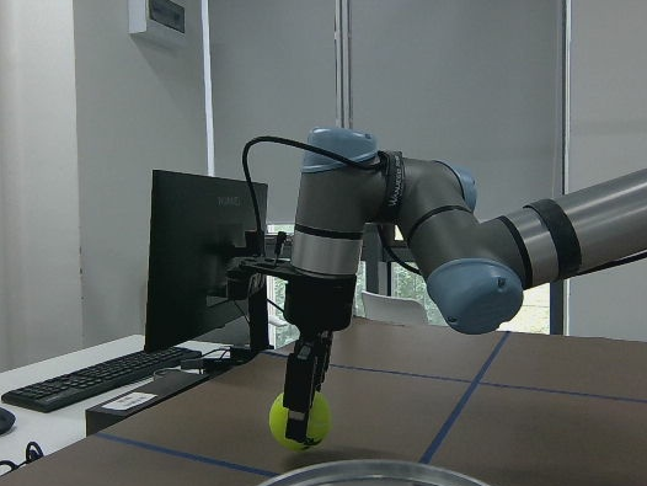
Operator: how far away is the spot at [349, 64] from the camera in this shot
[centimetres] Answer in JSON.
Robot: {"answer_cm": 138.8}
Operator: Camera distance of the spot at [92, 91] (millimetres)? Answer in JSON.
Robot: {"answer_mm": 2239}
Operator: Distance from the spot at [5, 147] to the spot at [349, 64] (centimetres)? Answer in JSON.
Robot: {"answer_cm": 159.9}
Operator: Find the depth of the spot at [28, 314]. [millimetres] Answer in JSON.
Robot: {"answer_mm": 2293}
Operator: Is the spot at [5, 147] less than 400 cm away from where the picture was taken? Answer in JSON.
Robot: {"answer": true}
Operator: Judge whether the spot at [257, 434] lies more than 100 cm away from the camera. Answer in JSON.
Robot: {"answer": false}
